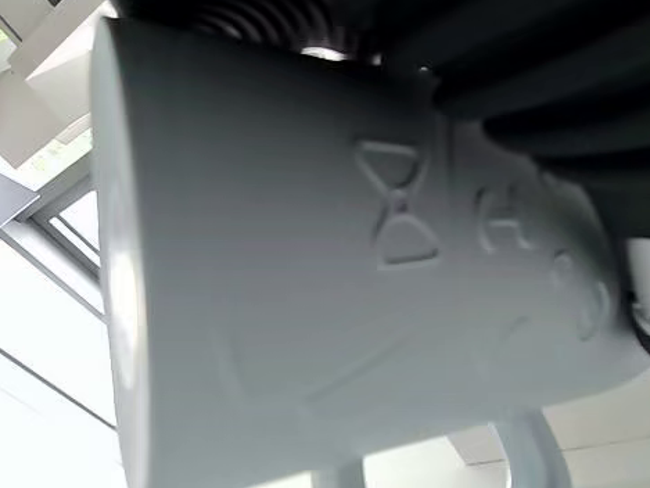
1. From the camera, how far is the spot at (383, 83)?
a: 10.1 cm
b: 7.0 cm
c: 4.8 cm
b
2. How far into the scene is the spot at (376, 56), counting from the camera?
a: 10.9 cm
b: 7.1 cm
b
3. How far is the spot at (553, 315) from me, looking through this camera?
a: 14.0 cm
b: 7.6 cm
b
